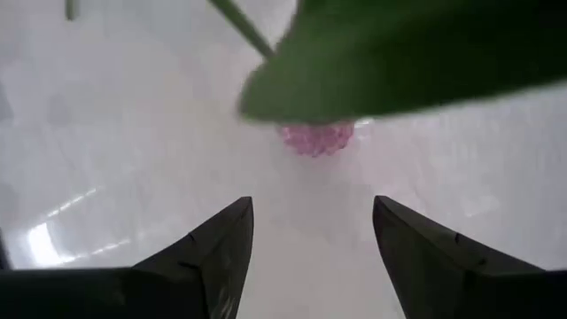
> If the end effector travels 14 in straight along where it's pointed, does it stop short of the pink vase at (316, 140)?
no
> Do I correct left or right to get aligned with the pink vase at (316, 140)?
right
